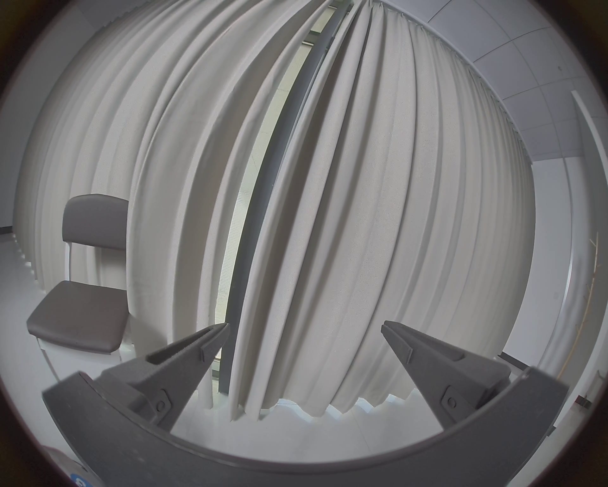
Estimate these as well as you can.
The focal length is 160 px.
**What's the distance from my viewpoint to pixel 283,309? A rough figure will do. Don't use digits.**
Forty-five centimetres.

**Pixel 256,327 from pixel 390,157, distance? A rough figure will do. Don't use digits.**
Seventy-four centimetres.

**How far is pixel 241,129 from pixel 283,309? A rough figure will do. Don't use digits.**
Fifty-three centimetres.

**As seen in the photo, which lies farther from the camera: pixel 241,129 or pixel 409,287?**
Pixel 409,287.

**What's the distance to pixel 289,230 from the camera position? A rough figure will do. Don't use digits.**
Forty-nine centimetres.

**Guess how far pixel 256,327 is from the lens. A rough figure will do. Don't use digits.**
Fifty centimetres.

**Give me the range from the camera to pixel 433,159. A rough figure will do. Don't use digits.**
Fifty-one centimetres.

**What's the distance from my viewpoint to pixel 390,157? A rough figure will do. Don't use digits.**
Fifty centimetres.

